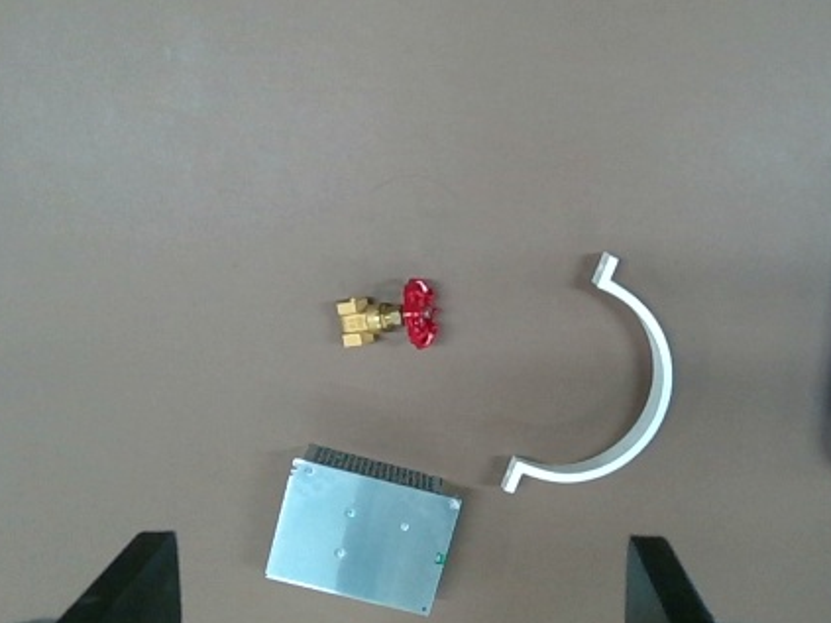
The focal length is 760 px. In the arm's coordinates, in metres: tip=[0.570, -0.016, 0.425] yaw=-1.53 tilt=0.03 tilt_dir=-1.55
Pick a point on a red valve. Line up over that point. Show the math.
Red valve: at (419, 299)
Spot straight below the gripper: (419, 329)
Offset right in the image ~ 0.001 m
Offset up in the image ~ 0.021 m
Image right, in the arm's axes = (cos(yaw), sin(yaw)) = (cos(-1.53), sin(-1.53)) = (0.041, -0.999)
Image up, in the arm's axes = (-sin(yaw), cos(yaw)) = (0.999, 0.041)
Move = offset right * image right + offset up * image up = 0.001 * (0.041, -0.999) + 0.021 * (0.999, 0.041) = (0.021, 0.000) m
Goal = tip + move = (0.570, -0.016) + (0.021, 0.000) = (0.591, -0.016) m
Length of the move = sqrt(0.021**2 + 0.000**2) = 0.021 m
Already lined up (within 0.02 m)? 0.021 >= 0.02, so no
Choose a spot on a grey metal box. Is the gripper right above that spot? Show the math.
Grey metal box: at (368, 525)
Spot straight below the gripper: (419, 329)
Offset right in the image ~ -0.042 m
Offset up in the image ~ -0.150 m
Image right, in the arm's axes = (cos(yaw), sin(yaw)) = (cos(-1.53), sin(-1.53)) = (0.041, -0.999)
Image up, in the arm's axes = (-sin(yaw), cos(yaw)) = (0.999, 0.041)
Move = offset right * image right + offset up * image up = -0.042 * (0.041, -0.999) + (-0.150) * (0.999, 0.041) = (-0.152, 0.036) m
Goal = tip + move = (0.570, -0.016) + (-0.152, 0.036) = (0.418, 0.020) m
Length of the move = sqrt((-0.152)**2 + 0.036**2) = 0.156 m
Lined up (within 0.02 m)? 0.156 >= 0.02, so no
